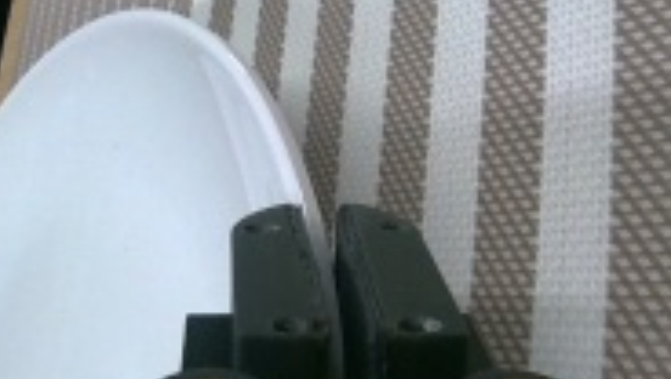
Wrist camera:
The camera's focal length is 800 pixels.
**Estimate depth: the plate at x=85, y=267. (in millimeters)**
204 mm

**How far is the spot at pixel x=443, y=63 from where the picture was taken in millimeters?**
143 mm

**How far off is the spot at pixel x=392, y=9 from whoever took this picture in millimeters?**
158 mm

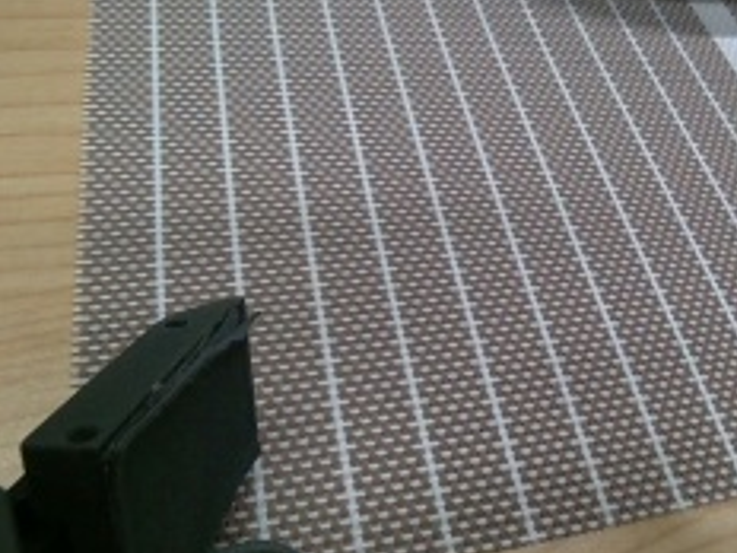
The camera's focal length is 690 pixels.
**Estimate depth: the placemat at x=474, y=236. (in millimeters)**
133 mm

**How far is the spot at pixel x=185, y=484 from where the picture was taken in millimeters?**
75 mm

**How far off is the spot at pixel x=90, y=11 from whoever took this picture in millimeters?**
164 mm

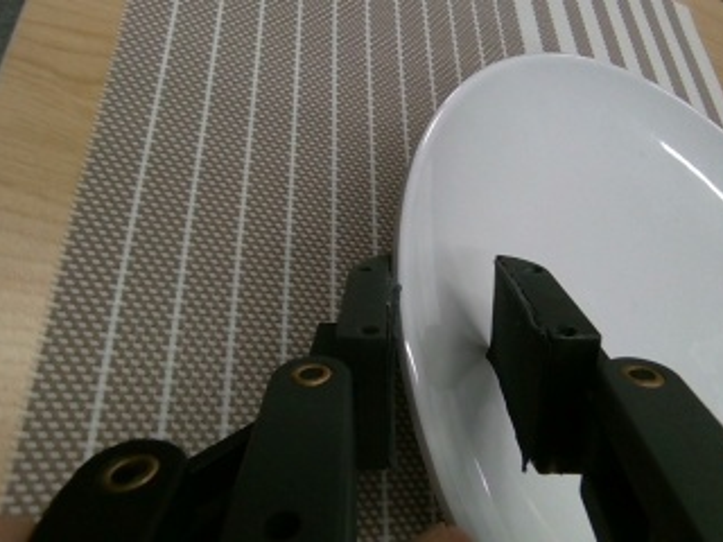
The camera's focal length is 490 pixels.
**Estimate depth: the spot at pixel x=665, y=355. (in millimeters)**
154 mm

**How far is the spot at pixel x=73, y=170 from where the picture was taken in millimeters?**
126 mm

**How far off is the plate at x=626, y=215 from whoever took this picture in millimeters?**
173 mm

